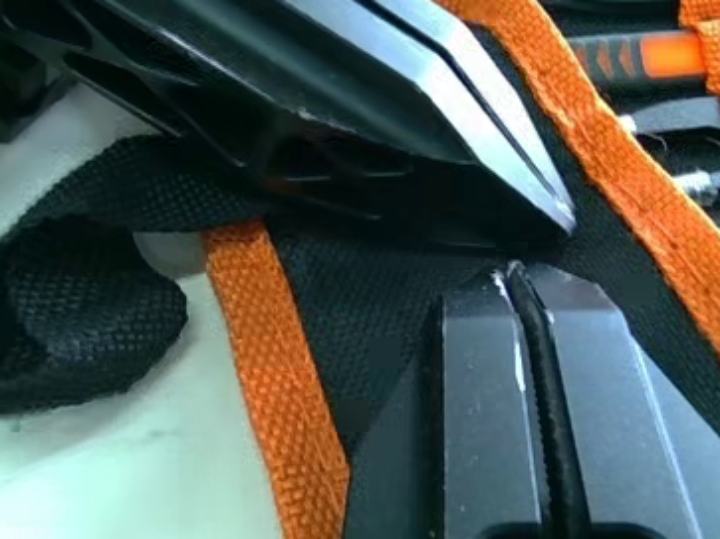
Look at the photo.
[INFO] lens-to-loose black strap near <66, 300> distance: 101 mm.
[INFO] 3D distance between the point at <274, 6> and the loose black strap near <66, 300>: 45 mm.
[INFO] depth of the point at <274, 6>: 93 mm.
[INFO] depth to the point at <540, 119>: 120 mm.
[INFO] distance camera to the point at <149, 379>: 109 mm.
